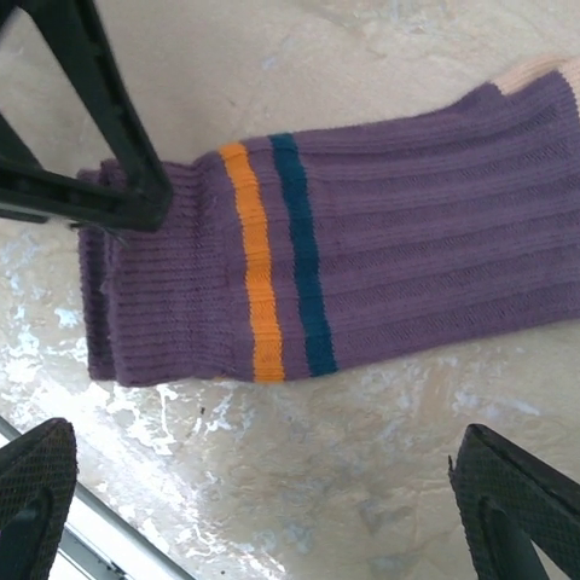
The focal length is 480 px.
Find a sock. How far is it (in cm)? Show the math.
Pixel: (311, 253)
Edges: (354, 126), (393, 356)
Apparent size = sqrt((393 - 354)^2 + (356 - 126)^2) = 233 px
True size: about 8.6 cm
Distance from the camera = focal length * true size / apparent size = 480 * 8.6 / 233 = 17.7 cm
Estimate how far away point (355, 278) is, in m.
0.165
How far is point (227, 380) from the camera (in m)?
0.174
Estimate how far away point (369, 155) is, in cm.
17.4
